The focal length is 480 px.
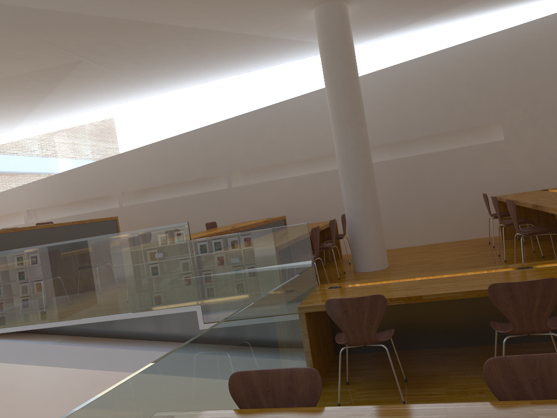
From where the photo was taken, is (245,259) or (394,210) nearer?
(245,259)

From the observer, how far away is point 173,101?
28.3 ft

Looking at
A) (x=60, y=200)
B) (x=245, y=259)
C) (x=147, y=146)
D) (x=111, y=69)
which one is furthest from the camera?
(x=60, y=200)

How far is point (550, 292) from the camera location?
8.88 ft

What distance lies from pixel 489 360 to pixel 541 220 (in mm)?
5564

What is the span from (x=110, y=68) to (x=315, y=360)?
556cm

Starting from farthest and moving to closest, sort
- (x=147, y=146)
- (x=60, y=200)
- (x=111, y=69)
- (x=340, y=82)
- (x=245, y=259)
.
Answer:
(x=60, y=200), (x=147, y=146), (x=111, y=69), (x=340, y=82), (x=245, y=259)

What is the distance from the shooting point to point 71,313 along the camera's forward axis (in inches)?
184

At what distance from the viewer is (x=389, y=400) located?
3.06m

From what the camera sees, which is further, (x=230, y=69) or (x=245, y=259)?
(x=230, y=69)

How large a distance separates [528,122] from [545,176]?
2.68 feet

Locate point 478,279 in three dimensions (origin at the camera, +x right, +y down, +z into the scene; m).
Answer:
(1.40, 0.49, 3.37)

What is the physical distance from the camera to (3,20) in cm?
540

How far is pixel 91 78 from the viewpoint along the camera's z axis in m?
7.39

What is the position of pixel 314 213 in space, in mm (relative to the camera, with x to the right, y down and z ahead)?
(591, 67, 7884)

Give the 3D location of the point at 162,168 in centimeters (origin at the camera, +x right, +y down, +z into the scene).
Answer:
(-207, -73, 863)

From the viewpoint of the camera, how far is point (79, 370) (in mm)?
9382

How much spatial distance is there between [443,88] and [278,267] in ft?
14.8

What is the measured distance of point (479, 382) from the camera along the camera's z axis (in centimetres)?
312

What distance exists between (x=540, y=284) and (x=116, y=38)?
564 centimetres

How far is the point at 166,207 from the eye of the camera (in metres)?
8.65

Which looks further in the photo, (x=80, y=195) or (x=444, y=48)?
(x=80, y=195)

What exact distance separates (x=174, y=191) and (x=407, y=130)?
4.23 m
